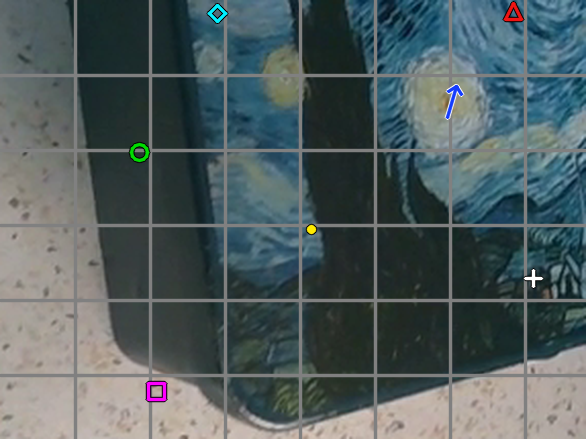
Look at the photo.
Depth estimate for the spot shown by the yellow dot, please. Around 15.8 cm
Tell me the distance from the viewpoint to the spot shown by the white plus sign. Around 18.8 cm
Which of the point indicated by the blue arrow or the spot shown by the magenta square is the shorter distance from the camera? The point indicated by the blue arrow
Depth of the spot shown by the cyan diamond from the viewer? Around 14.8 cm
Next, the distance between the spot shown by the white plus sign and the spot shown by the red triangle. Around 6.1 cm
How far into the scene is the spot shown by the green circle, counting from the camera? Around 16.9 cm
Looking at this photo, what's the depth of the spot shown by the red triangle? Around 18.6 cm
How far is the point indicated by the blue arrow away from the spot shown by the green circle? Around 7.0 cm
